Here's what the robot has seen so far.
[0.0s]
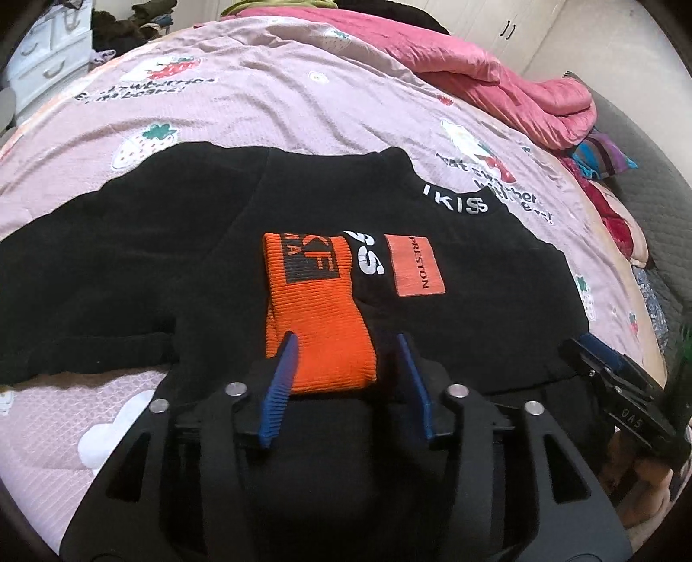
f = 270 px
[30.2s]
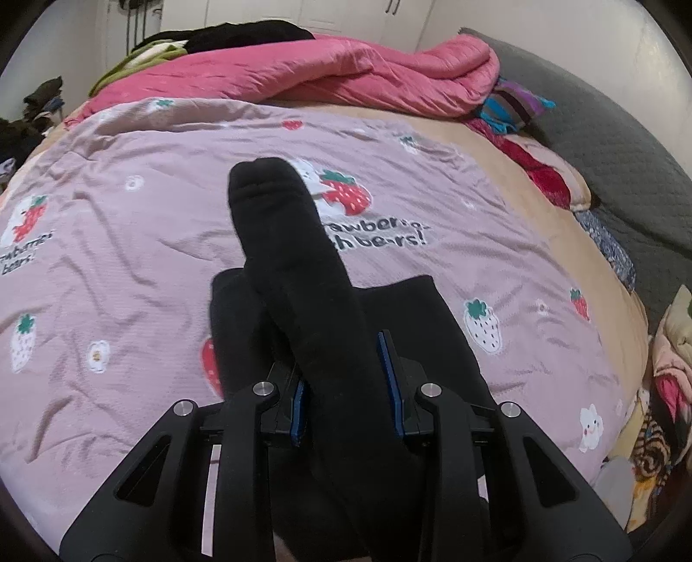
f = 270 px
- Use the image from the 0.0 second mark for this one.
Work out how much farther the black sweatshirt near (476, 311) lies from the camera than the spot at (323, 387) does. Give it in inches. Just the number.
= 2.4
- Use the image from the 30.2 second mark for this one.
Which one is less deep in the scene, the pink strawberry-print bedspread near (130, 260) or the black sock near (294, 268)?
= black sock
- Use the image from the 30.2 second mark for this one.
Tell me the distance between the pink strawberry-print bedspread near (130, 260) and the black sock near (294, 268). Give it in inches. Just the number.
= 10.2
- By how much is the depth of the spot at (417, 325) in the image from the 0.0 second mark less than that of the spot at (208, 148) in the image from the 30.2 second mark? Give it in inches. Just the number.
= 8.8
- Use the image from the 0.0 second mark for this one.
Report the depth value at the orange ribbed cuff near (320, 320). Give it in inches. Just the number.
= 5.1
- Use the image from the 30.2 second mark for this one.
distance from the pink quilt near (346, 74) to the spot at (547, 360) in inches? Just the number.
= 35.6
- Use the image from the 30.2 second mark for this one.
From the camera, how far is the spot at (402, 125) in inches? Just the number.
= 23.5
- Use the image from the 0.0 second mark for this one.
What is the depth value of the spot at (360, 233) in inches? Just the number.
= 6.8
